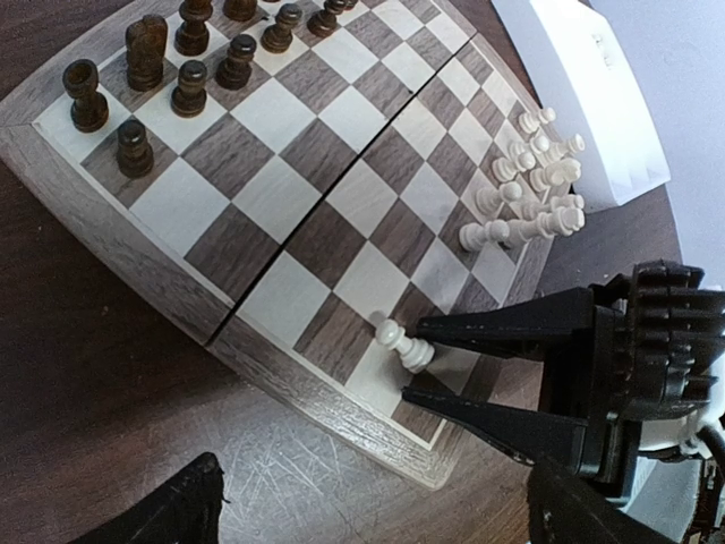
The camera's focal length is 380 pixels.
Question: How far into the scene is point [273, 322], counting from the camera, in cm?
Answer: 15.1 cm.

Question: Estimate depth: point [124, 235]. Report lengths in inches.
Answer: 4.9 in.

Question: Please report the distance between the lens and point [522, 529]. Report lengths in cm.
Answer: 25.3 cm.

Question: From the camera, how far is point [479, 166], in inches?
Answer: 8.8 in.

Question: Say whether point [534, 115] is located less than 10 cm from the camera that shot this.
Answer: No.

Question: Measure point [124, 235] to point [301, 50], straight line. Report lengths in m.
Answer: 0.126 m.

